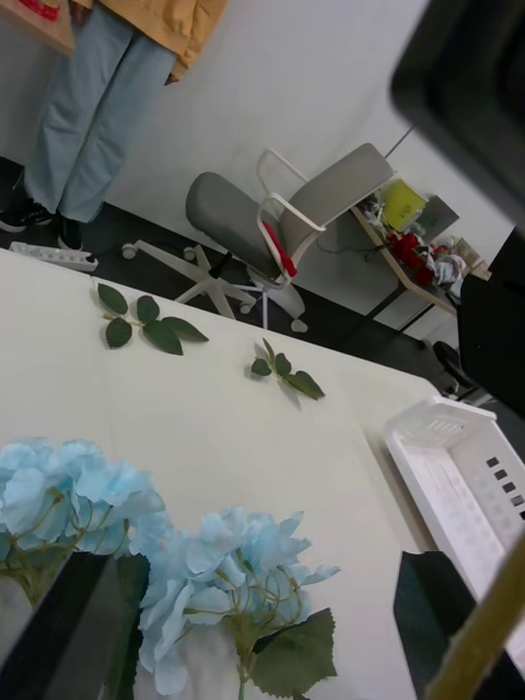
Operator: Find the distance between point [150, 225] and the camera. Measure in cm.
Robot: 218.3cm.
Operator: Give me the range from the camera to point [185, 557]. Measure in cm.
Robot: 29.5cm.
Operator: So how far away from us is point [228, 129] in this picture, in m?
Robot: 1.944m.
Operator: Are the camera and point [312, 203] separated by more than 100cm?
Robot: Yes.
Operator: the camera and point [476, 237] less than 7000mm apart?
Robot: Yes.
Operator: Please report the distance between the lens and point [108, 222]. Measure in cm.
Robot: 196.6cm.
